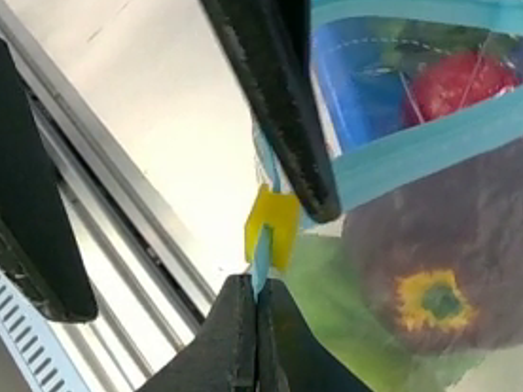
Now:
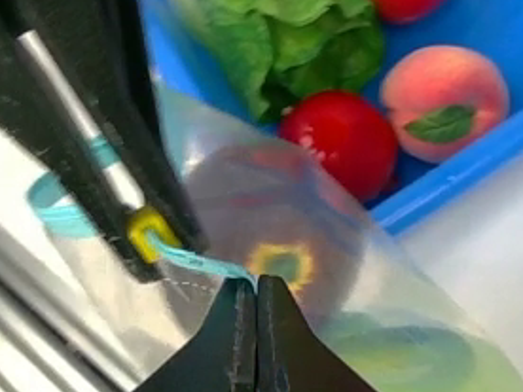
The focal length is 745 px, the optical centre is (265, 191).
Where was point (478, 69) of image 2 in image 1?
out of view
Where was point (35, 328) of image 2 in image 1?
[121, 231]
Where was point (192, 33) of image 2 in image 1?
out of view
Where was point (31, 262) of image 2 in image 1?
[132, 172]
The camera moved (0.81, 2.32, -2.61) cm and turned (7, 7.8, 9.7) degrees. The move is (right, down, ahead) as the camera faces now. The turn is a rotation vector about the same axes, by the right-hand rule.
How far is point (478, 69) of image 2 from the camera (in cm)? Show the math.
Match in image 1: out of view, so can't triangulate
Estimated depth ≈ 44.1 cm
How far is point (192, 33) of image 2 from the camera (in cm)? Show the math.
Match in image 1: out of view, so can't triangulate
Estimated depth ≈ 52.2 cm
